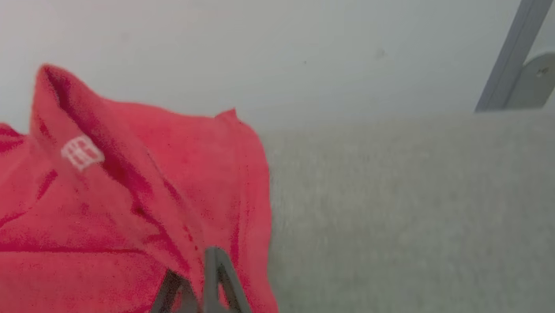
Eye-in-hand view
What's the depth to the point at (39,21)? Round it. Maybe 29 centimetres.
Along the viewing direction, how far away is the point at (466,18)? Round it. It's 36 centimetres away.
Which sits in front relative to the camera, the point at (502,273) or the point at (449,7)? It looks like the point at (502,273) is nearer.
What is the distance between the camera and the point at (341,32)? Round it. 35 centimetres.
